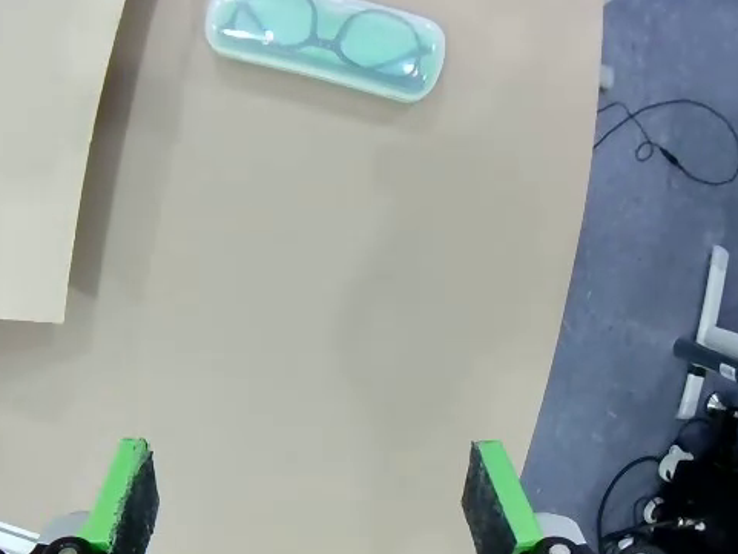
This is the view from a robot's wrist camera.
how far away is the spot at column 252, row 234 from the camera in this shot
Answer in millimeters. Format: JSON
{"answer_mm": 376}
how far away is the spot at column 691, row 2 from the camera in this shot
Answer in millimeters. Format: JSON
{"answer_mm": 1325}
how far away is the spot at column 62, row 45 from the camera in this shot
Answer in millimeters. Format: JSON
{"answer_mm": 297}
how far away is the spot at column 464, row 11 from the camera in this shot
Answer in millimeters. Format: JSON
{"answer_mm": 381}
how far away is the spot at column 439, row 404 from the camera in this shot
Answer in millimeters. Format: JSON
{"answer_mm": 402}
